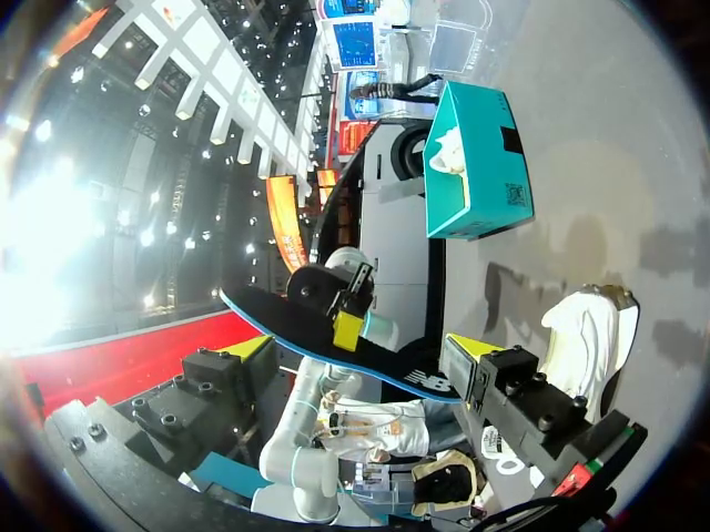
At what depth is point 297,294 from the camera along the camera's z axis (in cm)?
30.7

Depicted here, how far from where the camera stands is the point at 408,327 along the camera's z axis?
258.7 centimetres

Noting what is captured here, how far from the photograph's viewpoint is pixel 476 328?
23.68 inches

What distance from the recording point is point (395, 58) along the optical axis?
4536mm

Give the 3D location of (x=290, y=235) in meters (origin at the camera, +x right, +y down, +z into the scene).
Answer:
(-2.070, -0.624, 7.000)

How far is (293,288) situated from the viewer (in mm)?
306

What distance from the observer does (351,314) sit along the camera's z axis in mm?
249

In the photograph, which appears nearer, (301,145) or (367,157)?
(367,157)

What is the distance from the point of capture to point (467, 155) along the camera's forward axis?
1.164ft

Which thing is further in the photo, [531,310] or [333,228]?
[333,228]

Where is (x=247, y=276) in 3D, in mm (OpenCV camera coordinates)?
(-3294, 622, 6517)

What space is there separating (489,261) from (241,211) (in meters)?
6.962

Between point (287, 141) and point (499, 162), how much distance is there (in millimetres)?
8240

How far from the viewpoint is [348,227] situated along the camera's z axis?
9.256 feet

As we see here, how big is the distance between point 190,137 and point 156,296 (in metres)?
3.998

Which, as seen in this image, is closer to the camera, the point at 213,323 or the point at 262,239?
the point at 213,323

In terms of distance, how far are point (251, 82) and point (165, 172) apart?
4068 mm
